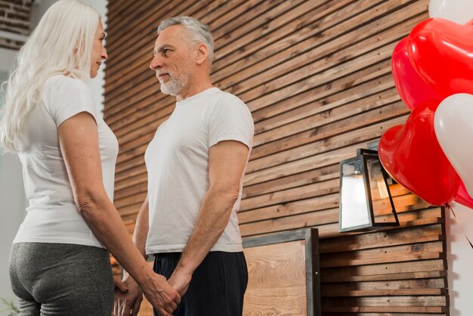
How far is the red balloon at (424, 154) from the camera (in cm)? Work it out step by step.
Edge pixels: (415, 108), (446, 205)
True size ≈ 33.6 cm
Size in pixels = √((446 − 415)² + (205 − 108)²) = 102 px
Focal length ≈ 630 px
Depth = focal length × true size ÷ size in pixels = 630 × 33.6 ÷ 102 = 207.5 cm
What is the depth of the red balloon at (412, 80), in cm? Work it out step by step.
Edge pixels: (403, 38), (439, 100)
True size ≈ 24.5 cm
Size in pixels = √((439 − 403)² + (100 − 38)²) = 72 px
Depth = focal length × true size ÷ size in pixels = 630 × 24.5 ÷ 72 = 214.4 cm
